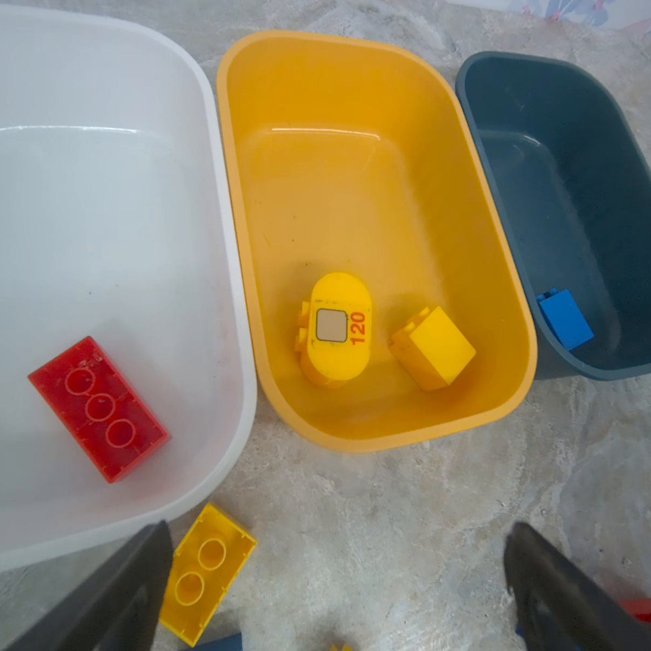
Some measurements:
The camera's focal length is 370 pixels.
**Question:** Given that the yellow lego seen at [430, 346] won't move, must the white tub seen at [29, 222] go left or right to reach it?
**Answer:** right

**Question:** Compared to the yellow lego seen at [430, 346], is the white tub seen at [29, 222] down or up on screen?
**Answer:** up

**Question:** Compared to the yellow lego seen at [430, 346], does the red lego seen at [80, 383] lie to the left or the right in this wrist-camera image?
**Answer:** left

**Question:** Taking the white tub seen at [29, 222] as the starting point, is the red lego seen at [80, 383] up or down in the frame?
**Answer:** down

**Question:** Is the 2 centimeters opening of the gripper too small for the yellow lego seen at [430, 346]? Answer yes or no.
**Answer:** yes

